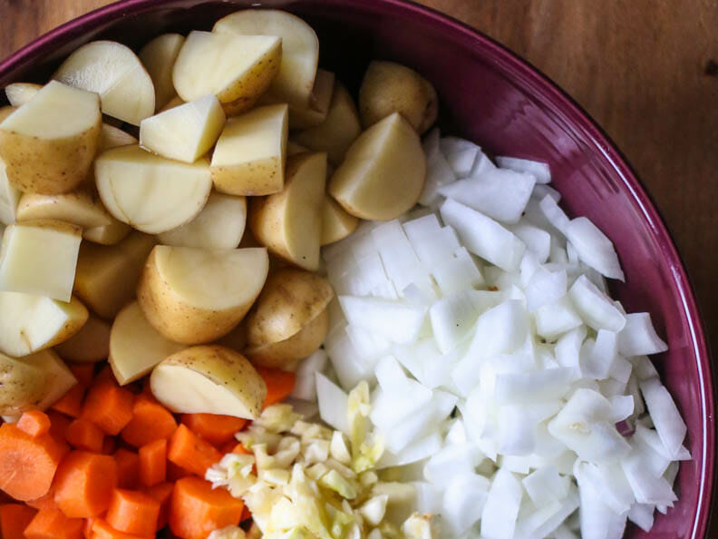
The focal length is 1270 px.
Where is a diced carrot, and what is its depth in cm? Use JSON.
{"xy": [24, 463], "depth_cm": 37.8}
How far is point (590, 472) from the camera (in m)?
0.383
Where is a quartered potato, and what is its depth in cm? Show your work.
Position in the image: (199, 290)
Edges: (140, 304), (266, 272)
Size in pixels = √((266 - 140)² + (304 - 272)²) = 130 px
Real size ≈ 3.8 cm
Depth = focal length × real size / size in pixels = 1270 × 3.8 / 130 = 37.1 cm
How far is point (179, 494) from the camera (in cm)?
39.5
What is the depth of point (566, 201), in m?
0.394
